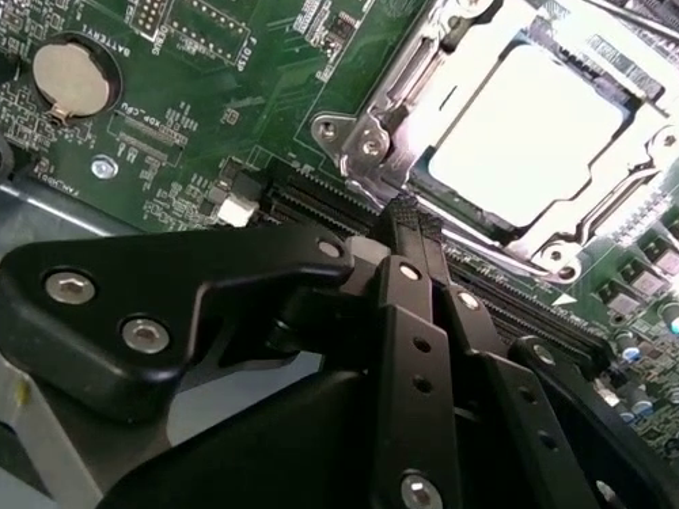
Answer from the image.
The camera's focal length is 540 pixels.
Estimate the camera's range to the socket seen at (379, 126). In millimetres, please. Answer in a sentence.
In camera coordinates, the socket seen at (379, 126) has a depth of 150 millimeters.
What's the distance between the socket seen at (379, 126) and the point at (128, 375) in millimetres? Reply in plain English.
Straight-line distance, the socket seen at (379, 126) to the point at (128, 375): 104 millimeters.
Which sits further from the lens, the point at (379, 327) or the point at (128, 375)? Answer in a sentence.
From the camera's viewpoint, the farther of the point at (128, 375) and the point at (379, 327) is the point at (379, 327).
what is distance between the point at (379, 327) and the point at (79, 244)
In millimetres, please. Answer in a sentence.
The actual distance between the point at (379, 327) and the point at (79, 244) is close to 50 millimeters.
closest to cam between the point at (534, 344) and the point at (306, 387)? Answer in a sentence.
Of the two, the point at (534, 344) and the point at (306, 387), the one nearest the camera is the point at (306, 387).
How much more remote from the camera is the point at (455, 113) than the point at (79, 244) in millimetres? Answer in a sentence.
Subtracting the depth of the point at (79, 244) from that of the point at (455, 113) gives 63 millimeters.
